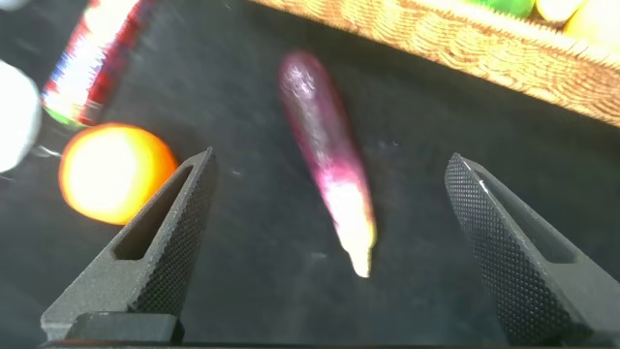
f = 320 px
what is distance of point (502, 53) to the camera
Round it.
21 cm
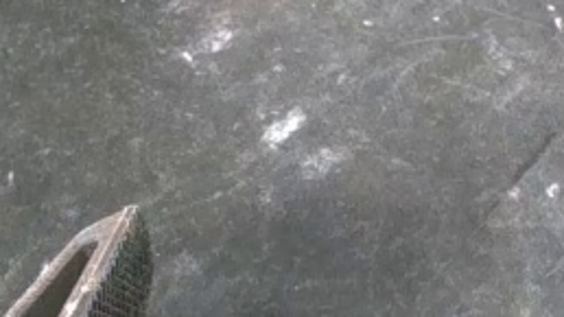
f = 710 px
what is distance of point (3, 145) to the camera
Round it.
19 cm
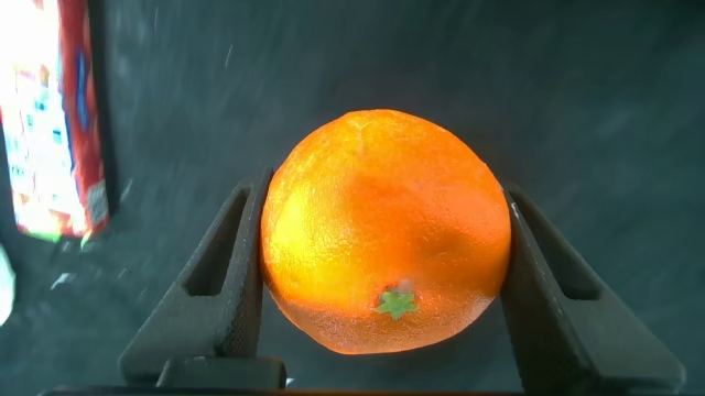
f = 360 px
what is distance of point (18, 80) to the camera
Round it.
13 cm
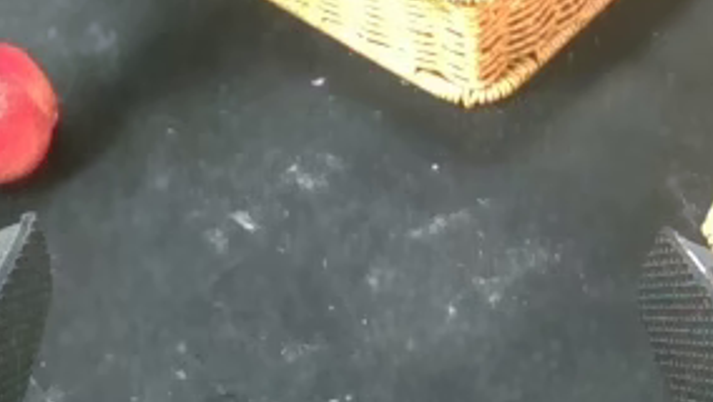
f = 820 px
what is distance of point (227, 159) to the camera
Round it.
41 cm
